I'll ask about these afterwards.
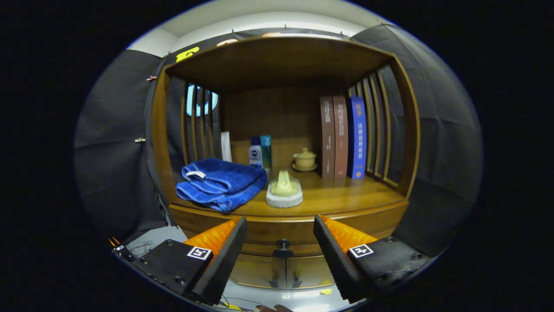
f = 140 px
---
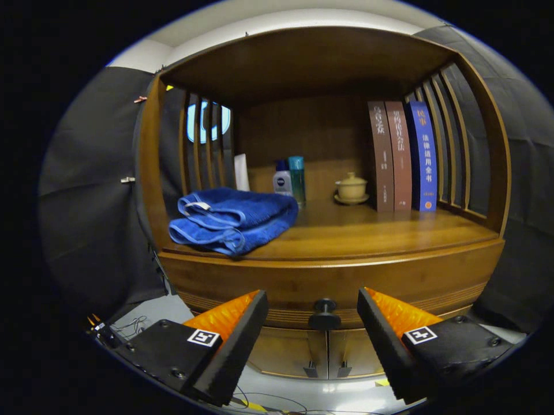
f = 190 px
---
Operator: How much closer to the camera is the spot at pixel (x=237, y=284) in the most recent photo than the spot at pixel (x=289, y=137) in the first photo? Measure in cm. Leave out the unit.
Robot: 32.2
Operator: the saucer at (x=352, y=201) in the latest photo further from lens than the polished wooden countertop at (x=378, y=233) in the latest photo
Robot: Yes
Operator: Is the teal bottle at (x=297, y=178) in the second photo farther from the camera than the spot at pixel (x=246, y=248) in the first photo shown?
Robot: Yes
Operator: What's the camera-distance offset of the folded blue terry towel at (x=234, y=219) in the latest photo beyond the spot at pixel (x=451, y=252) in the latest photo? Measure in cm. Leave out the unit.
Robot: 12.0
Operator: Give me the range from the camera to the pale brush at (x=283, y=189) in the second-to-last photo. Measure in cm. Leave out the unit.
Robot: 26.1
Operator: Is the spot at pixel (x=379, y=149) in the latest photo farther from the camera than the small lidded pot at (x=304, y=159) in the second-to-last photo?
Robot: No
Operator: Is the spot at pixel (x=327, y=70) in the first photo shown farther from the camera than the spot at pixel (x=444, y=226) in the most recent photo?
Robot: Yes
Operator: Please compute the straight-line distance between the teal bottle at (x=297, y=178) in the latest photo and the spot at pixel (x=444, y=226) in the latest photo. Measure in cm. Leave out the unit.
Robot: 34.5
